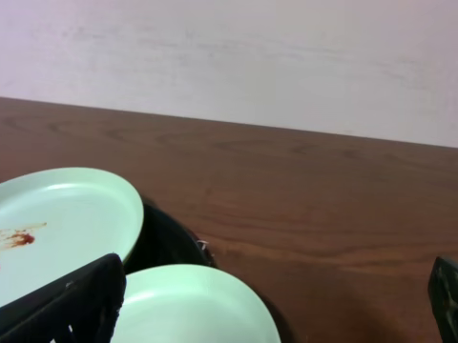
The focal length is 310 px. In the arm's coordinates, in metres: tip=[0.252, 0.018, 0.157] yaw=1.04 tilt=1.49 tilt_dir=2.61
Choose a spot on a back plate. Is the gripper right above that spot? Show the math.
Back plate: pixel (52, 224)
Where the gripper would land: below the image
Offset right in the image ≈ -0.218 m
Offset up in the image ≈ 0.176 m
Image right, in the arm's axes = (cos(yaw), sin(yaw)) = (cos(1.04), sin(1.04)) = (0.506, 0.862)
Image up, in the arm's axes = (-sin(yaw), cos(yaw)) = (-0.862, 0.506)
Move = offset right · image right + offset up · image up = -0.218 · (0.506, 0.862) + 0.176 · (-0.862, 0.506) = (-0.262, -0.099) m
Target = tip + move = (0.252, 0.018) + (-0.262, -0.099) = (-0.010, -0.081) m
Length of the move = √((-0.262)² + (-0.099)²) = 0.280 m
Lined up (within 0.02 m)? 0.280 ≥ 0.02, so no
